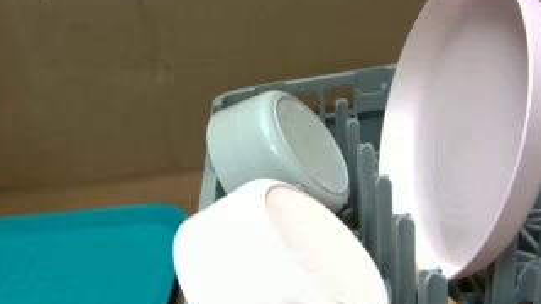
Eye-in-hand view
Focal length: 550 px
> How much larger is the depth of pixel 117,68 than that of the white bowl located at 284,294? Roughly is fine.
Pixel 117,68 is farther by 14 inches.
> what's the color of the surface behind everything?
plain brown
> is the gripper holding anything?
no gripper or held item in view
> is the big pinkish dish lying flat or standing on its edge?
standing on its edge
